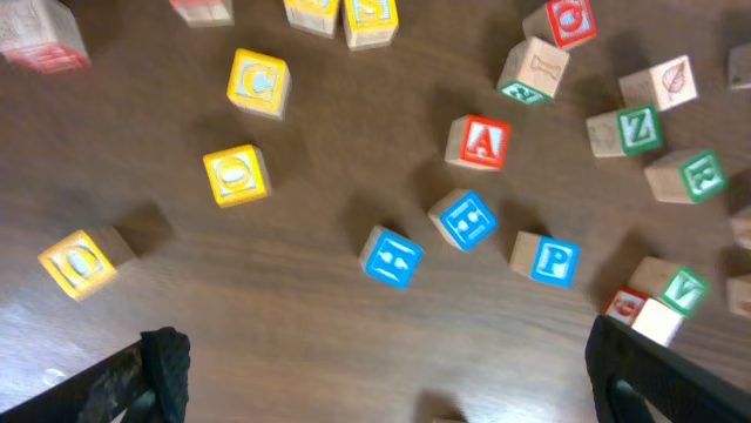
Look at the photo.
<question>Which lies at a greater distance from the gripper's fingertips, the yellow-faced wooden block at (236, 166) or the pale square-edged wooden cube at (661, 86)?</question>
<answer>pale square-edged wooden cube</answer>
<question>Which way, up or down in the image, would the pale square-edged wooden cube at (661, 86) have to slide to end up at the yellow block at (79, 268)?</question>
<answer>down</answer>
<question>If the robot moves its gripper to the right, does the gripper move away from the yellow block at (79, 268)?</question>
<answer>yes</answer>
